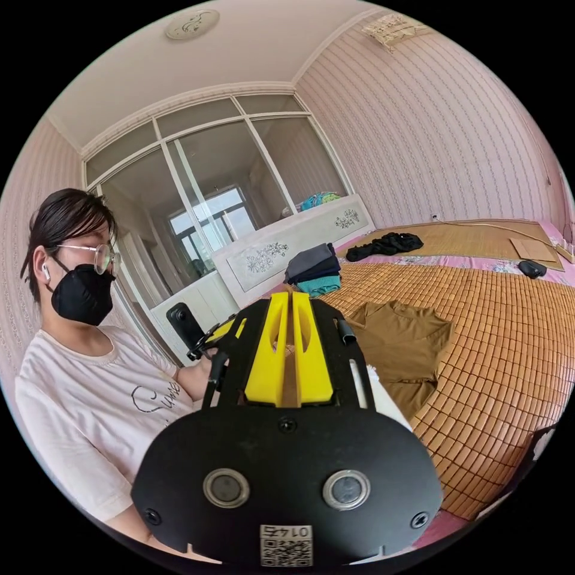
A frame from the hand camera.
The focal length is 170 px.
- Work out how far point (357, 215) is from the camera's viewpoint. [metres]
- about 1.710 m
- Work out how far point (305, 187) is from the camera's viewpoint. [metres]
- about 2.334 m
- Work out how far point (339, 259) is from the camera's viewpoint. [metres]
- about 1.379 m
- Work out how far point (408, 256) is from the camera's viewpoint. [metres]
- about 0.854 m
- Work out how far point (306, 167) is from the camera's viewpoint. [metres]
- about 2.063 m
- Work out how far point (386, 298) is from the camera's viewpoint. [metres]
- about 0.626 m
